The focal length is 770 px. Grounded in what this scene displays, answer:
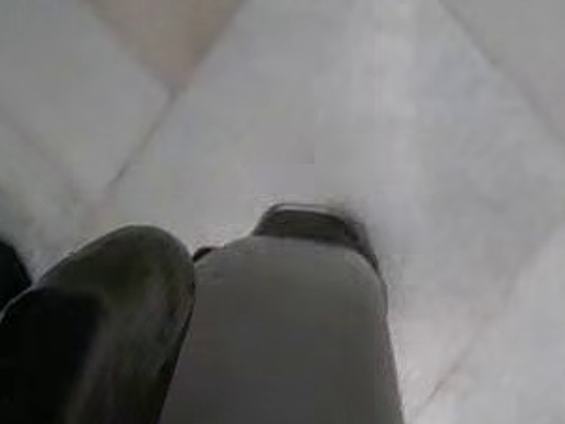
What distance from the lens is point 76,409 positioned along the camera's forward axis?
2.45 inches

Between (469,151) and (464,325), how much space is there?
138 millimetres

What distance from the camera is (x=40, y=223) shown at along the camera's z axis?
25.20 inches

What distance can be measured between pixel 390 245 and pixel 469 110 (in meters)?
0.124

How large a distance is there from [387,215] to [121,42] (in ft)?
0.848

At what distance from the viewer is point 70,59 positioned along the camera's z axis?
633 millimetres

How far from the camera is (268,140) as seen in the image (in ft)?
2.009

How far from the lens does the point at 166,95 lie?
62.3 centimetres

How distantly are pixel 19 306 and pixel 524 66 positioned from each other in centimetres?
56.7

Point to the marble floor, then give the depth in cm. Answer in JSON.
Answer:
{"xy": [468, 57], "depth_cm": 59.0}

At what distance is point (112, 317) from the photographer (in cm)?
7.3

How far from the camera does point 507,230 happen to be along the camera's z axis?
0.590m

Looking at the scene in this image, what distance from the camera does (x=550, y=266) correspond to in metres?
0.586

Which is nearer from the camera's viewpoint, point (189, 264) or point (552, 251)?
point (189, 264)

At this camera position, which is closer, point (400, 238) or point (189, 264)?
point (189, 264)

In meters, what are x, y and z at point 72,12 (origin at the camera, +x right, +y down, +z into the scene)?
(-0.172, -0.164, 0.632)

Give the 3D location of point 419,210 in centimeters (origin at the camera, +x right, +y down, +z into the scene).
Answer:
(10.9, -0.1, 59.9)
